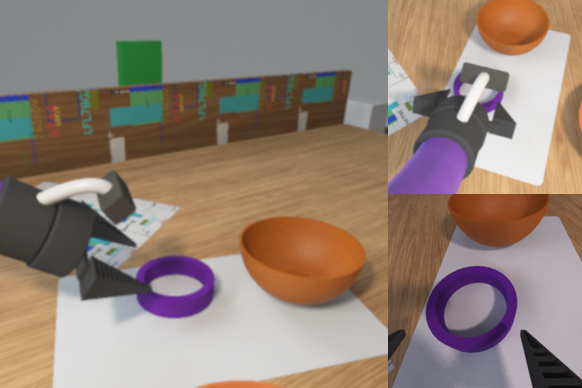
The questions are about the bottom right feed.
How far away from the viewer does the bowl seen at <499, 209> sit? Reply in plain English.

That's 23.6 cm.

Is the surface at <428, 341> nearer than 30 cm to the camera or not? Return a boolean.

True

For this image, is the camera closer to the surface at <499, 195> or not, when compared with the surface at <390, 235>? Return a boolean.

True

What is the distance between the camera and the surface at <454, 235>? Reply in plain English.

I'd estimate 23.8 cm.

Range to the surface at <548, 201>? Reply in plain English.

About 15.1 cm.

Is the surface at <518, 313> at less than 9 cm from the camera? Return a boolean.

False

How far would I have to move to get from the bowl seen at <499, 209> to the surface at <454, 235> in a straight line? Reply in plain English.

Approximately 10.4 cm.

